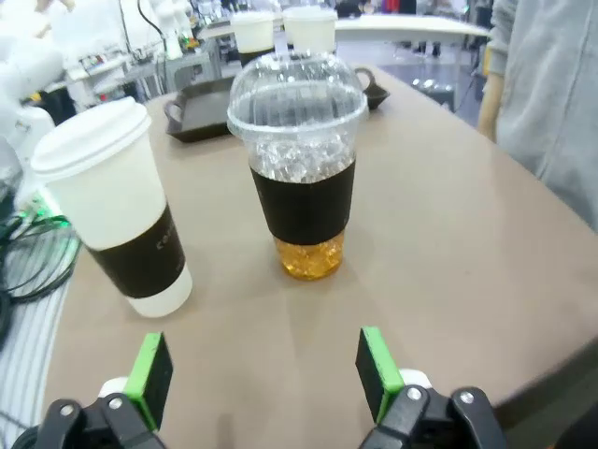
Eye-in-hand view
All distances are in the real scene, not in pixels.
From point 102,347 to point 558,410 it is 0.364 m.
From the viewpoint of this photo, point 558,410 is 0.164 m away.
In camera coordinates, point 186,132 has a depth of 0.496 m.
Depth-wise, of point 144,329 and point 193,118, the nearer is point 144,329.
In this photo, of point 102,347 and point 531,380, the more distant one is point 102,347.
